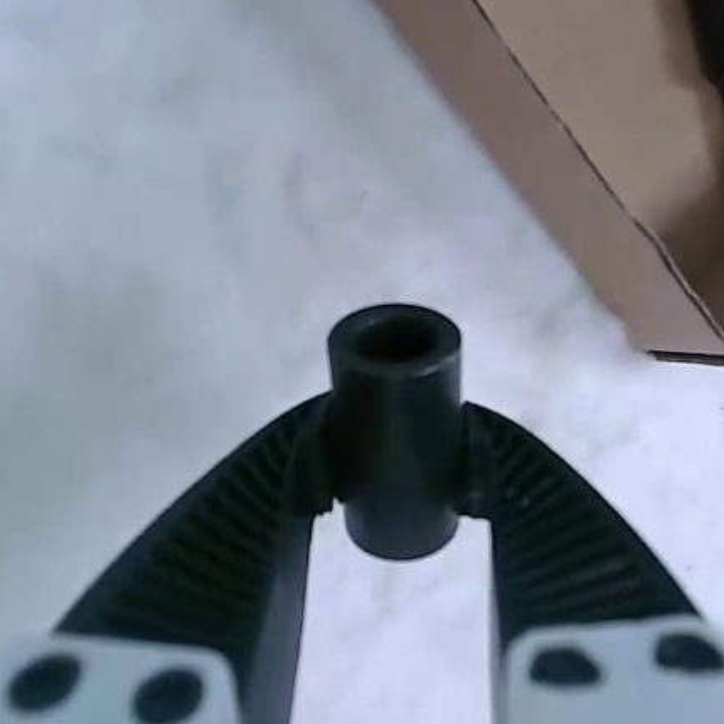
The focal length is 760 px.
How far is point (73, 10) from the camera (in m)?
0.165
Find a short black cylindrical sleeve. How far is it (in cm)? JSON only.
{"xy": [394, 377], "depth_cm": 11.0}
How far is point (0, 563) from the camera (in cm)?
15.3
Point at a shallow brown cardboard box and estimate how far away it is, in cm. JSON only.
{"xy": [549, 170], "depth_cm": 16.7}
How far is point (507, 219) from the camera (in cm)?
18.3
